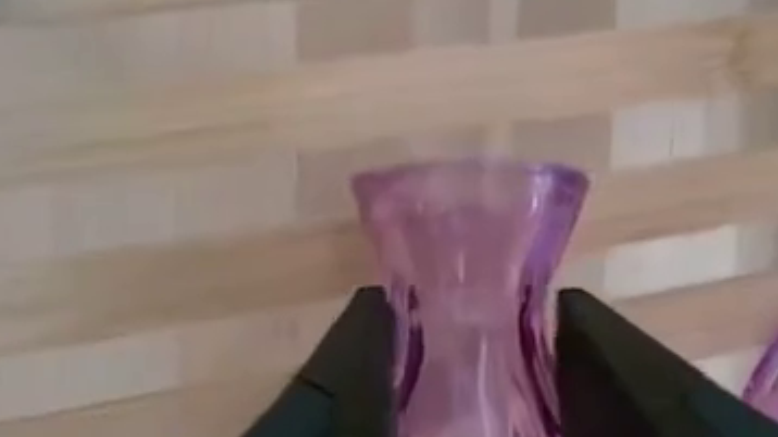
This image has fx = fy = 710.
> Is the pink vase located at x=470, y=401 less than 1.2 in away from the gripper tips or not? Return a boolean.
True
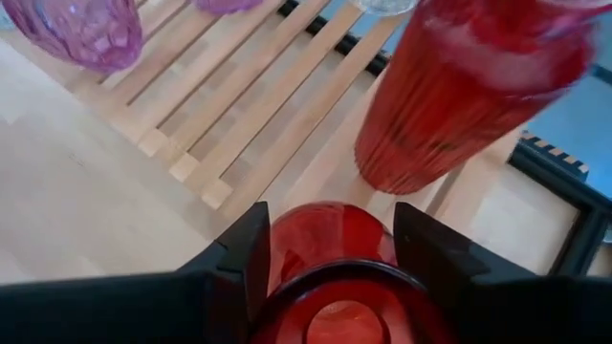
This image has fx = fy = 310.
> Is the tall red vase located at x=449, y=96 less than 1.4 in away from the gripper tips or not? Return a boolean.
False
